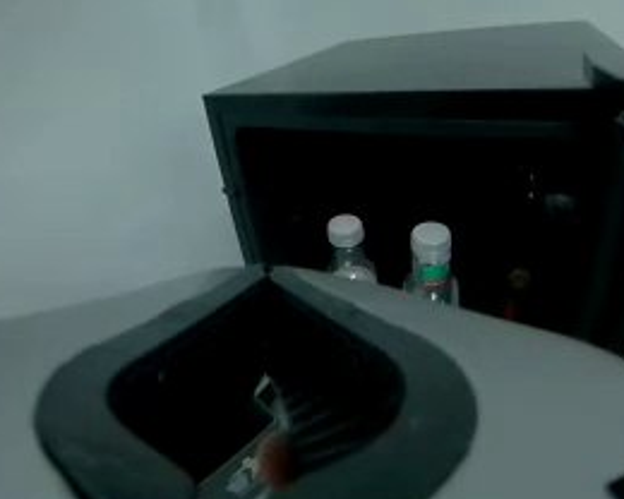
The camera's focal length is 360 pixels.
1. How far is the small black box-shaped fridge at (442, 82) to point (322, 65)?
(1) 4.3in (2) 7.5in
(2)
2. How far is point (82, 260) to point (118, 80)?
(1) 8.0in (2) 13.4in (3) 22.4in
(2)
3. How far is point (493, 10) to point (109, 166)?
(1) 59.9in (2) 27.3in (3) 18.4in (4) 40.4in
(2)
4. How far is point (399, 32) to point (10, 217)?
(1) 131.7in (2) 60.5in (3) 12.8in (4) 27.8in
(4)
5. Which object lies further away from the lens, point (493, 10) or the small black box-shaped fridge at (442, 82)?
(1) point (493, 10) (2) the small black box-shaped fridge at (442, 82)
(1)
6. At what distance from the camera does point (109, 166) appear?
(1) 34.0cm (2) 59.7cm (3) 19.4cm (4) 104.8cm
(2)
